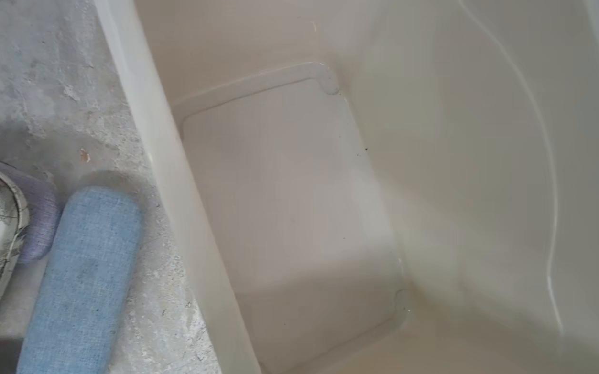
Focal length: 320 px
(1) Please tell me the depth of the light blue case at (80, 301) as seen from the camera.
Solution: Close to 7.8 in.
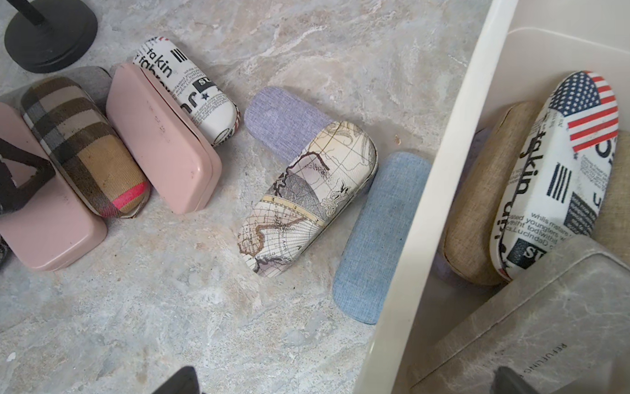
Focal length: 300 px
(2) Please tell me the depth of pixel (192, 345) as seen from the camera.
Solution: Close to 11.9 in.
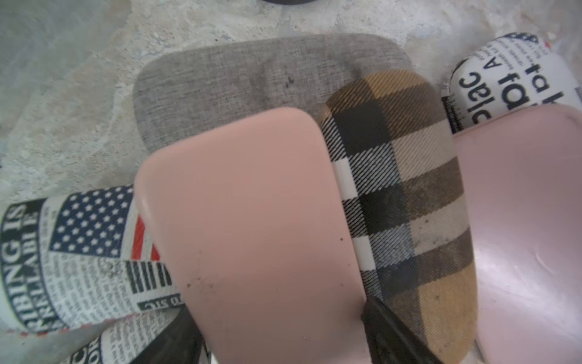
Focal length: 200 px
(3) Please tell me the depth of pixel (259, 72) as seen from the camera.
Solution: Close to 4.0 in.
